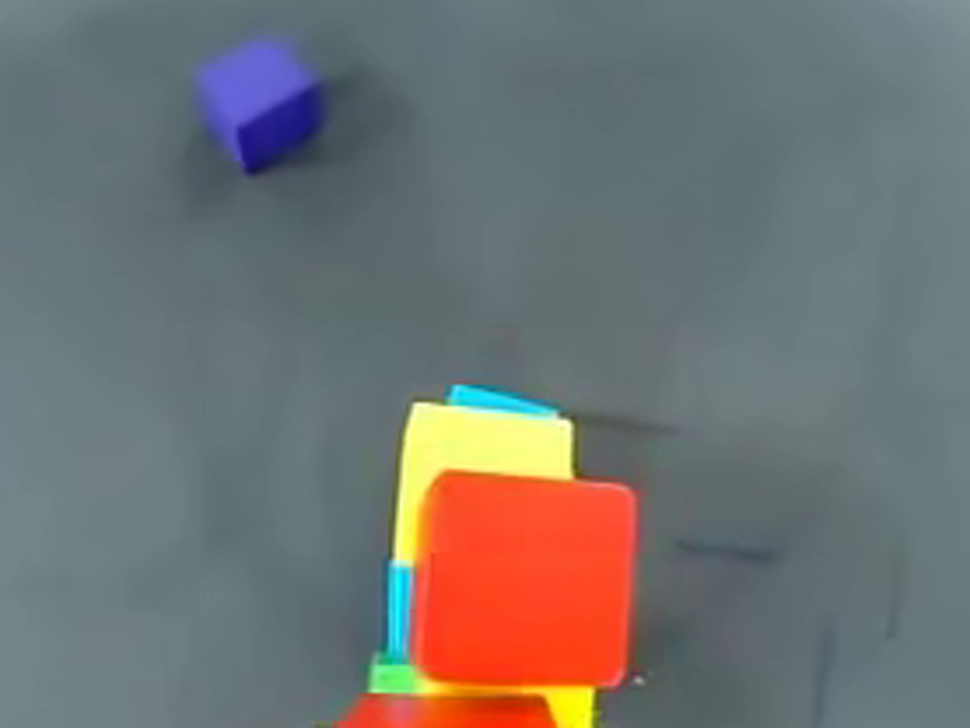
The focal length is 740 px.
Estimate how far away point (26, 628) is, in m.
0.196
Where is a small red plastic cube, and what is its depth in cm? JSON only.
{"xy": [527, 558], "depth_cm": 10.2}
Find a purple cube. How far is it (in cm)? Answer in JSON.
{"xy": [260, 92], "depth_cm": 20.3}
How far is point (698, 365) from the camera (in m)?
0.241
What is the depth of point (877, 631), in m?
0.235
